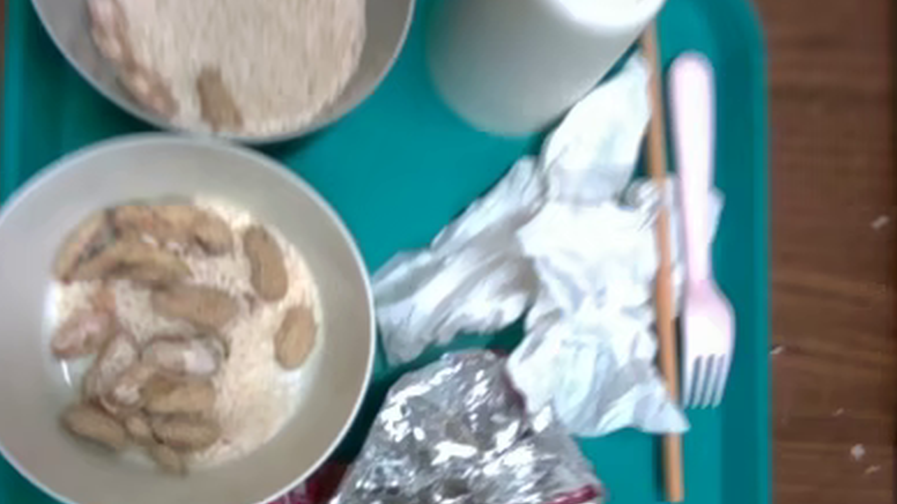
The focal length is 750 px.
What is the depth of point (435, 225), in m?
0.301
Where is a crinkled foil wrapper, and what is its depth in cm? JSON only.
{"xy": [472, 488], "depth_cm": 26.4}
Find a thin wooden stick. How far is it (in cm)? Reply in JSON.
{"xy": [673, 475], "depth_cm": 32.1}
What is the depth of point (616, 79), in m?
0.302
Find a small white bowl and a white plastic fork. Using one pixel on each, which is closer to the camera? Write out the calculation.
Small white bowl: at (132, 167), depth ≈ 23.5 cm
White plastic fork: at (708, 324), depth ≈ 32.9 cm
Depths: 23.5 < 32.9
Closer to the camera: small white bowl
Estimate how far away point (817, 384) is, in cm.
36.7
